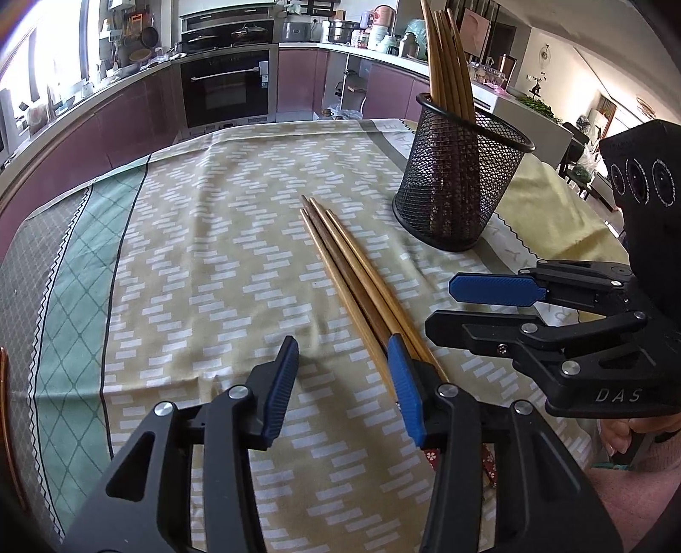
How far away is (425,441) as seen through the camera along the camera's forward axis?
0.204 feet

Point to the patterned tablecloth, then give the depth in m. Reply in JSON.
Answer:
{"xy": [204, 264], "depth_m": 0.153}

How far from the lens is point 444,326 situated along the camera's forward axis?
111 millimetres

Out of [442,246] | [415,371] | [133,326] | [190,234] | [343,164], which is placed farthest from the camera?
[343,164]

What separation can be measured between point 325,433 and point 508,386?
0.110 metres

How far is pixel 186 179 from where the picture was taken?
209 millimetres

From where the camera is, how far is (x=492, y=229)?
0.705 feet

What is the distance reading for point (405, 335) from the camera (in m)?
0.135

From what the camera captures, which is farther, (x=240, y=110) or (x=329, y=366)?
(x=240, y=110)

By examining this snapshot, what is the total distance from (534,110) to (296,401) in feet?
3.717

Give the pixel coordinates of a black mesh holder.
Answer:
(460,179)

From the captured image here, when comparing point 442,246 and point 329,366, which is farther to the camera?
point 442,246

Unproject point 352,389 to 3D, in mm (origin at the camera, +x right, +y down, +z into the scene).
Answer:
(5, 55, 119)

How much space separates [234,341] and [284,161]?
187 millimetres

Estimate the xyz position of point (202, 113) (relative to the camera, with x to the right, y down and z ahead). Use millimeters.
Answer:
(-1215, -1403, 1712)

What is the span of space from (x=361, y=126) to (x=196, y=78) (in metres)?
2.149

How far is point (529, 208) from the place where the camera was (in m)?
0.260

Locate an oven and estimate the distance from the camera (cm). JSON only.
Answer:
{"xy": [225, 92], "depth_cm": 164.4}

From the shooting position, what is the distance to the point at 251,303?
5.58 inches

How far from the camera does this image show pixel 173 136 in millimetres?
1654
